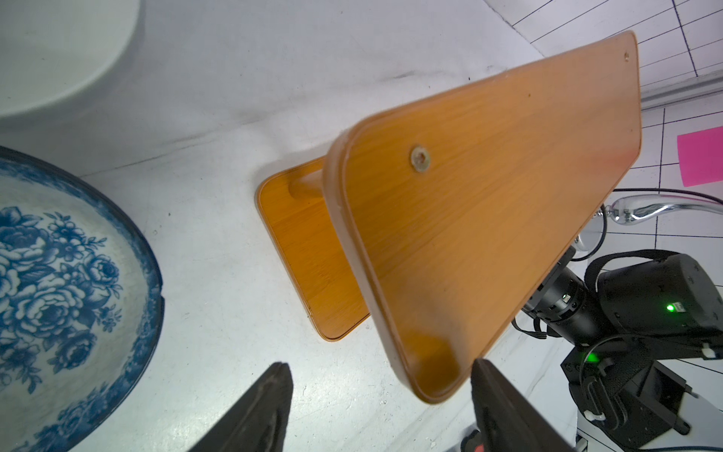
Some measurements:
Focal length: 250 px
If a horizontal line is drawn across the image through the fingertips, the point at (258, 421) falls below it.
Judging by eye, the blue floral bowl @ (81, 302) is 13.1cm from the camera.
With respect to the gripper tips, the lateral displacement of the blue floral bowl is 15.1cm to the left.
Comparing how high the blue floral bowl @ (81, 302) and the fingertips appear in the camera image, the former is higher.
